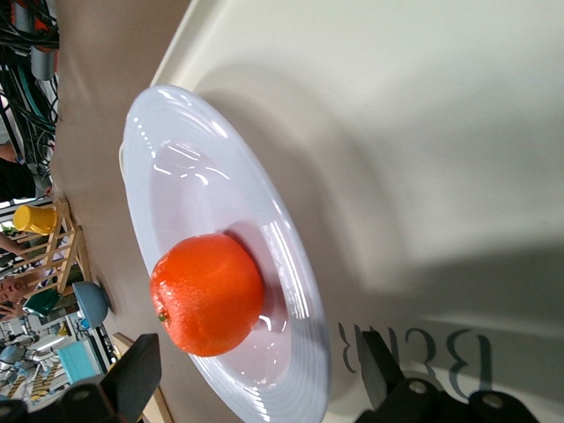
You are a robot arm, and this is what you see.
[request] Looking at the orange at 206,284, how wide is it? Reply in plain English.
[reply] Measured across, the orange at 206,284 comes to 6.2 cm.
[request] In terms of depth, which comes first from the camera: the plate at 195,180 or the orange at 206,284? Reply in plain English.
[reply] Of the plate at 195,180 and the orange at 206,284, the one in front from the camera's view is the orange.
